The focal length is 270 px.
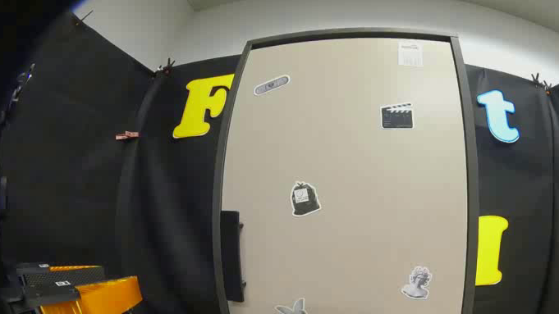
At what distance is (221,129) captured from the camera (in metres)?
0.447

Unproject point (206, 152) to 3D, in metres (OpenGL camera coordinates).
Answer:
(-0.287, 0.031, -1.004)

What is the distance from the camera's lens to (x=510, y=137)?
2.387 feet

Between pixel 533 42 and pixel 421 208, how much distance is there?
172.6 cm

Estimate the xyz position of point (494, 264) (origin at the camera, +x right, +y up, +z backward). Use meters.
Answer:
(0.767, -0.430, -0.636)

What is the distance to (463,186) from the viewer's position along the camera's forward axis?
275mm

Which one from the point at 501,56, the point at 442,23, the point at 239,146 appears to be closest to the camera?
the point at 239,146

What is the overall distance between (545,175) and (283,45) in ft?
3.646

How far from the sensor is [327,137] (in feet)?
1.219

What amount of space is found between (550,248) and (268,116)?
1.194m

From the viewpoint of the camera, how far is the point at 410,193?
303 mm

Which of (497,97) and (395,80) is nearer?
(395,80)

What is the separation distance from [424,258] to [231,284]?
0.905 ft

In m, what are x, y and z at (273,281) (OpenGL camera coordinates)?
(-0.019, -0.200, -0.343)

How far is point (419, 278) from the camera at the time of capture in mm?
266

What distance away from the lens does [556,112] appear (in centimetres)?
67.6

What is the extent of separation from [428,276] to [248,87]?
44.5 centimetres

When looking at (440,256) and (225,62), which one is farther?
(225,62)

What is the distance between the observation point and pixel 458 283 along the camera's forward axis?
9.44 inches

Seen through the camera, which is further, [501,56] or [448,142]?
[501,56]

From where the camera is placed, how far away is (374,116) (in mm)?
354

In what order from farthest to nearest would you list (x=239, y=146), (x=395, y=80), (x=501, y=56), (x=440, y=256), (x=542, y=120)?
(x=501, y=56) → (x=542, y=120) → (x=239, y=146) → (x=395, y=80) → (x=440, y=256)

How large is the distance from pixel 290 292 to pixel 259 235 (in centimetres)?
10.3
